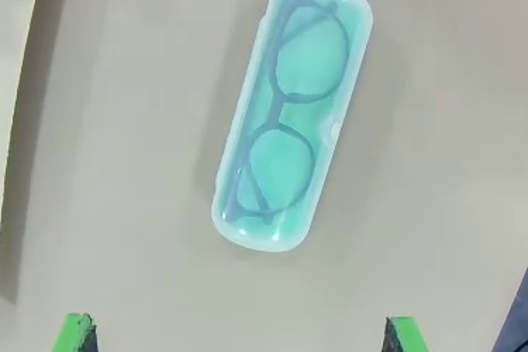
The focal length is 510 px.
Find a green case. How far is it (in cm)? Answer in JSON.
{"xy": [290, 113], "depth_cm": 29.4}
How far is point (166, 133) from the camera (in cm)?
30.9
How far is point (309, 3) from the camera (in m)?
0.277
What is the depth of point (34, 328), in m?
0.352
